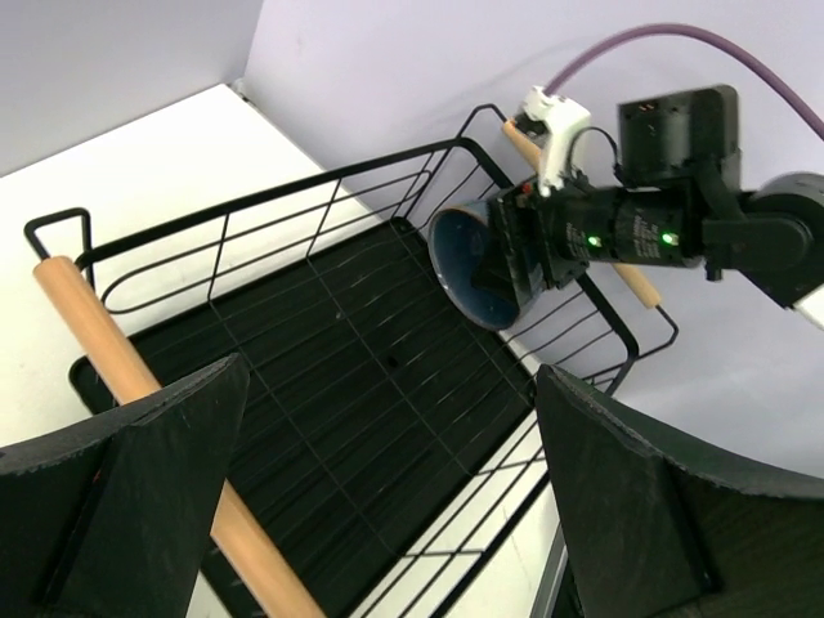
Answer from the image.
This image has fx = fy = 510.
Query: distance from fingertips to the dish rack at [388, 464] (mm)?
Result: approximately 376 mm
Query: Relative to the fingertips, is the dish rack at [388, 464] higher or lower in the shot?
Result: lower
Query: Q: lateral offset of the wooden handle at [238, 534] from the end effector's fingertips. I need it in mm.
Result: left: 73 mm
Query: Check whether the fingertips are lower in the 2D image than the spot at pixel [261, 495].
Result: no
